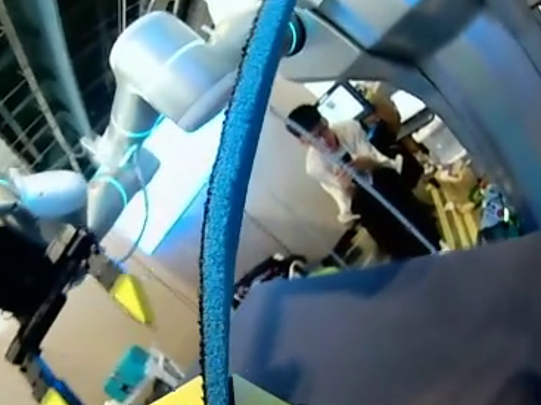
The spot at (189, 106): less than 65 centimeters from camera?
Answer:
Yep.
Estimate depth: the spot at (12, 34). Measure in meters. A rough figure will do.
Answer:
About 2.98 meters.
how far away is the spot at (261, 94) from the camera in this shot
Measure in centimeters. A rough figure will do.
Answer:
About 7 centimeters.
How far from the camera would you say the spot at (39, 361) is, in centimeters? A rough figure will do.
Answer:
About 17 centimeters.
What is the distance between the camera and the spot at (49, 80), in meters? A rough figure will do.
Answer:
About 4.35 meters.
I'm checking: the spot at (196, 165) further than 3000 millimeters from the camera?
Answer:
Nope.
